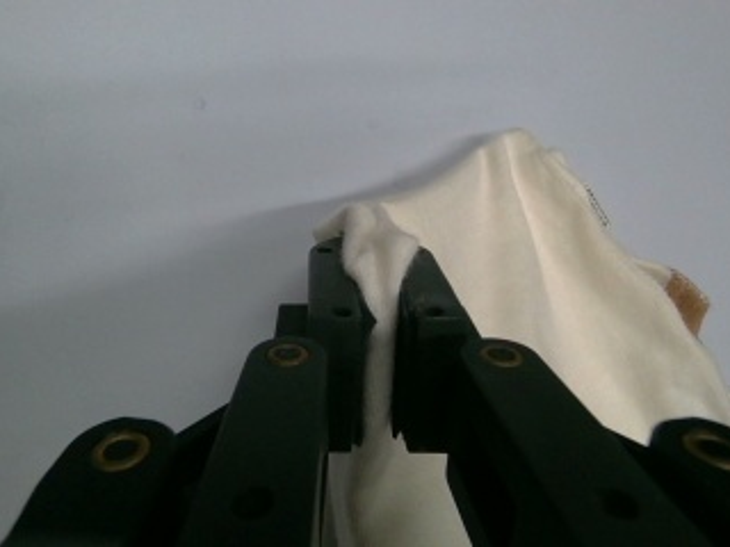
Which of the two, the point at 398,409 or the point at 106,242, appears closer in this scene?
the point at 398,409

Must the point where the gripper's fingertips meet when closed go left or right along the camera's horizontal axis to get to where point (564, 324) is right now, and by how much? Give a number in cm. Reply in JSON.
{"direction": "right", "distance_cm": 5.2}

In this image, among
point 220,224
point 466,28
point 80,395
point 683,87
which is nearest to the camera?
point 80,395

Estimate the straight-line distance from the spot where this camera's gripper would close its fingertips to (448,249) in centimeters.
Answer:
3.2

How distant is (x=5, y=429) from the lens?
0.10 m

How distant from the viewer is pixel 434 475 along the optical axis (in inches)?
3.92

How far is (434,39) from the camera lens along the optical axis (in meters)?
0.18

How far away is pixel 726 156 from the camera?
21.9cm

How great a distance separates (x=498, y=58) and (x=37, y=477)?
193 millimetres

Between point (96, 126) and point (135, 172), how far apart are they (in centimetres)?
1.6

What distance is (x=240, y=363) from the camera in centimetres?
12.5

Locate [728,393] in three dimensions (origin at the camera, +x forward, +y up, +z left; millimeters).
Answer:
(168, -39, -118)

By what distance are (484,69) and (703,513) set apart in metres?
0.16

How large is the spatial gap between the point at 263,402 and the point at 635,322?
0.402 feet

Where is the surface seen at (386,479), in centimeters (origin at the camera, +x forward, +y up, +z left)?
(9.4, -3.9, -0.4)

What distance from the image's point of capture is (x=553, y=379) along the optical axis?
0.229ft

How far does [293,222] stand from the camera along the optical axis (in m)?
0.14

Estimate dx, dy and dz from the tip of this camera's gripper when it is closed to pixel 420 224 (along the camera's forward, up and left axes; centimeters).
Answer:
(2.2, 2.0, -1.2)

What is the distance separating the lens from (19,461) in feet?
0.33

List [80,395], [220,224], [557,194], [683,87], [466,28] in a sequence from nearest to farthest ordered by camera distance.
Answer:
[80,395], [220,224], [557,194], [466,28], [683,87]

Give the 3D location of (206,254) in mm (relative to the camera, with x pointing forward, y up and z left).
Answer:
(129, 5, 42)

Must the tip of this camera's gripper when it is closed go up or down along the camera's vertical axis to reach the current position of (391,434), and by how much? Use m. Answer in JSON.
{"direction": "down", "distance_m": 0.023}

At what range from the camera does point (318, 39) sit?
0.16 m

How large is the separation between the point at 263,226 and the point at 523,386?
89mm

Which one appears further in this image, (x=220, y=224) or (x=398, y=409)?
(x=220, y=224)

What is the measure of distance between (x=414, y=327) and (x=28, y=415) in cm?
8.9

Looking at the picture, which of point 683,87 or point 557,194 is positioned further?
point 683,87
